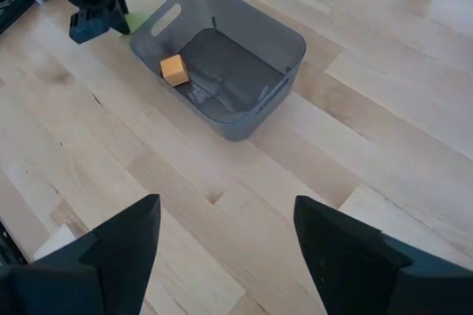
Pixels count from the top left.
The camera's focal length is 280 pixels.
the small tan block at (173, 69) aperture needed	32mm
